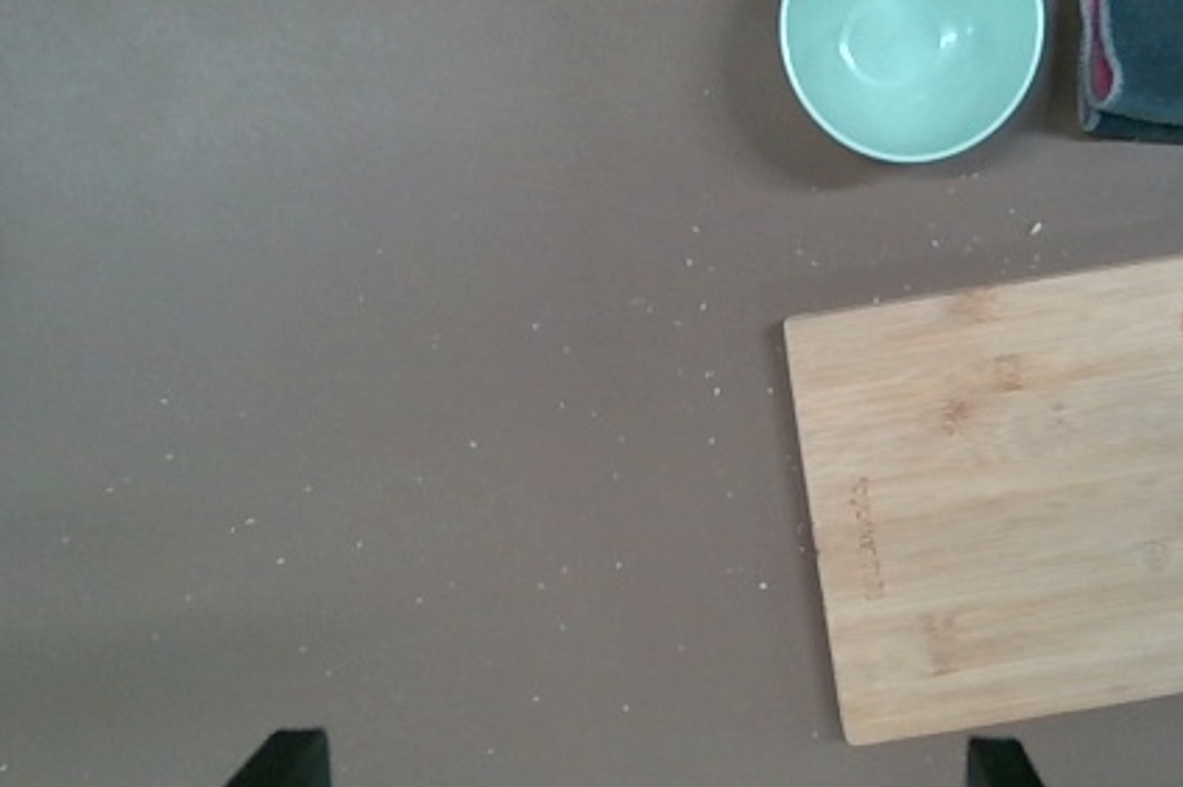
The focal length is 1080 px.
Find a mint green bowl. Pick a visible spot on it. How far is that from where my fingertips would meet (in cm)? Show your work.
Where the fingertips would meet: pixel (658, 763), depth ~ 16.4 cm
Mint green bowl: pixel (910, 18), depth ~ 52.0 cm
Forward = object depth - fingertip depth = 52.0 - 16.4 = 35.6 cm
Right of the fingertips ~ 9.8 cm
Down from the fingertips ~ -23.0 cm
Distance = sqrt(forward**2 + right**2 + down**2) = sqrt(35.6**2 + 9.8**2 + (-23.0)**2) = 43.5 cm
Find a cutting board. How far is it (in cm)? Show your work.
Position in the image: (1042, 545)
Edges: (1096, 271), (1163, 693)
Size in the image = sqrt((1163 - 1096)**2 + (693 - 271)**2) = 427 px
True size ~ 23.4 cm
Distance from the camera = focal length * true size / size in the image = 1080 * 23.4 / 427 = 59.2 cm
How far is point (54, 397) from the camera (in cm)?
55.8
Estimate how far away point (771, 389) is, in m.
0.565
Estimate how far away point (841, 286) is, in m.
0.557
